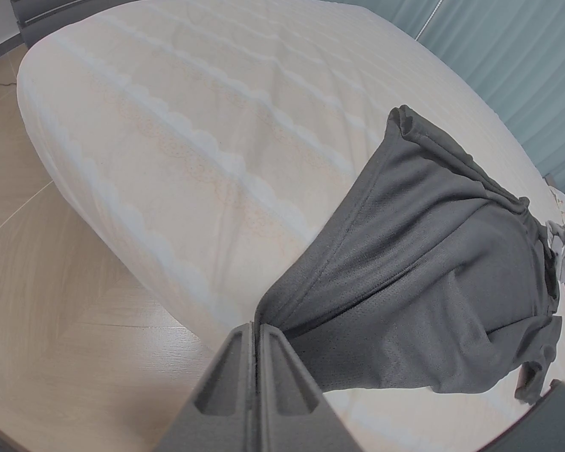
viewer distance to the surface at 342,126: 20.9cm.
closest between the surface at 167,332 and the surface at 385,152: The surface at 385,152.
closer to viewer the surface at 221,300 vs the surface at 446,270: The surface at 221,300.
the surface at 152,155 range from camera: 13.3cm.
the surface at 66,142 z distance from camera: 12.5cm.
